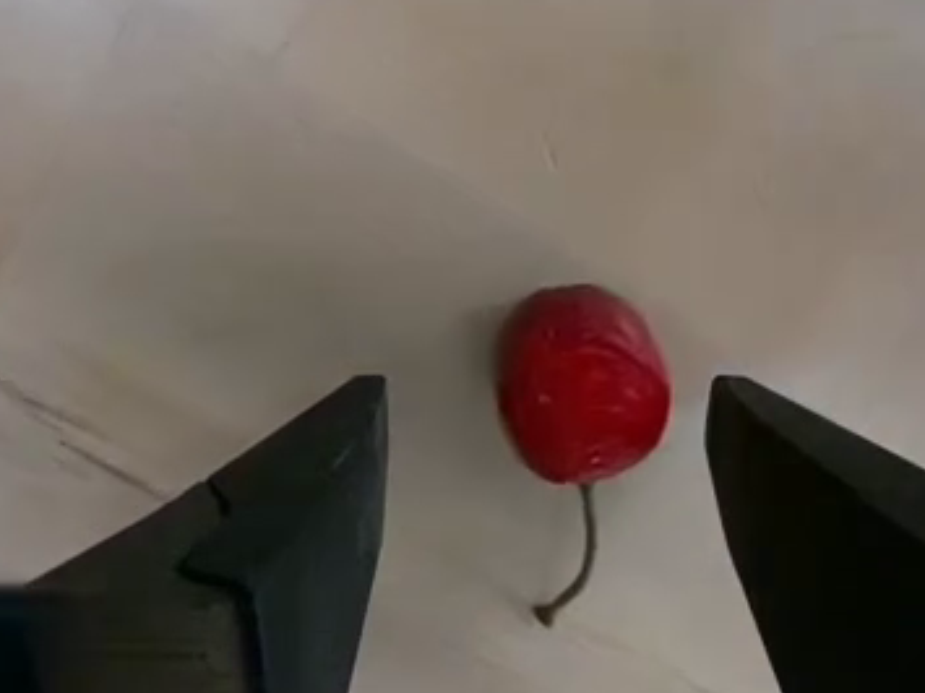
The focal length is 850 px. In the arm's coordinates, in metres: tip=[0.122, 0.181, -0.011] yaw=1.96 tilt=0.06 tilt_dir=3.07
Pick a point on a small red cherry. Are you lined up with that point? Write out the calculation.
Small red cherry: pixel (584, 384)
Going straight down, the gripper lands at: (565, 420)
Error right in the image ≈ 0.002 m
Error up in the image ≈ 0.009 m
Image right, in the arm's axes = (cos(yaw), sin(yaw)) = (cos(1.96), sin(1.96)) = (-0.379, 0.925)
Image up, in the arm's axes = (-sin(yaw), cos(yaw)) = (-0.925, -0.379)
Move = error right × image right + error up × image up = 0.002 × (-0.379, 0.925) + 0.009 × (-0.925, -0.379) = (-0.009, -0.002) m
Target = tip + move = (0.122, 0.181) + (-0.009, -0.002) = (0.113, 0.179) m
Length of the move = √((-0.009)² + (-0.002)²) = 0.009 m
Lined up (within 0.02 m)? 0.009 < 0.02, so yes
